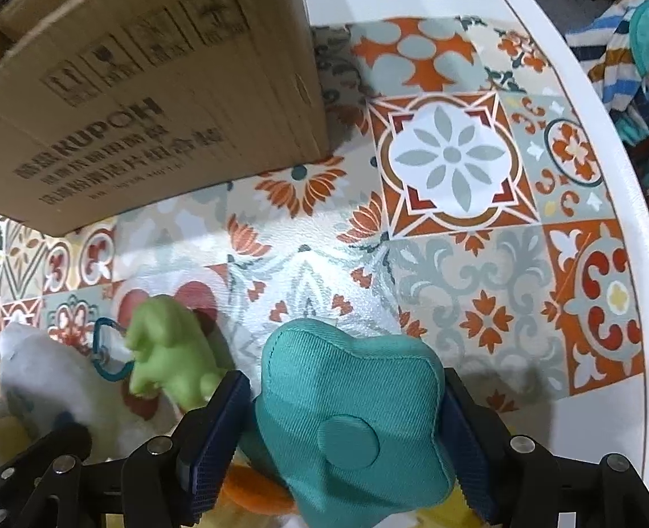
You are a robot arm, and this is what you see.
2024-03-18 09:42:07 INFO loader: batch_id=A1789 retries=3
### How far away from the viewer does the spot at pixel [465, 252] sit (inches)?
Depth: 6.8 inches.

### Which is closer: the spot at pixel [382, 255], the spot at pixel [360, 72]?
The spot at pixel [382, 255] is the nearer one.

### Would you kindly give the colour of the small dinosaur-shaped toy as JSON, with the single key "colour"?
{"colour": "green"}

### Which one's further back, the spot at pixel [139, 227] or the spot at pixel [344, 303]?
It would be the spot at pixel [139, 227].

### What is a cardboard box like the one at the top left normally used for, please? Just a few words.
Packing and shipping goods

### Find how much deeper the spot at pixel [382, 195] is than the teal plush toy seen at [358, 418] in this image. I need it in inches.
My estimate is 3.6 inches.

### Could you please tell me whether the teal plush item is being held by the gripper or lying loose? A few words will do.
Held between the gripper's fingers

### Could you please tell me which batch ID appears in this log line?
The batch ID in the log line is A1789.

